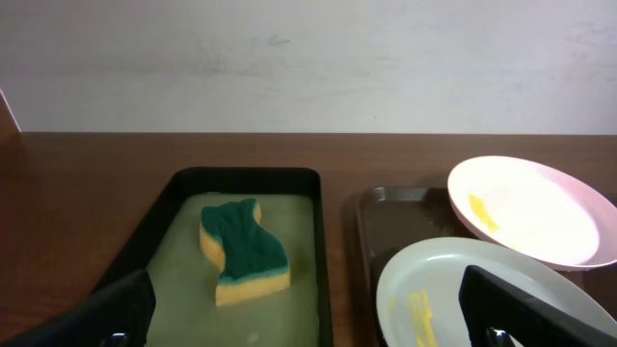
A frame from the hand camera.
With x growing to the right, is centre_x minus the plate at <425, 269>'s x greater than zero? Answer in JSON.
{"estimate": "no"}
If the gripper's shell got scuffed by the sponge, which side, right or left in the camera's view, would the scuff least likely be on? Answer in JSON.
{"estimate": "right"}
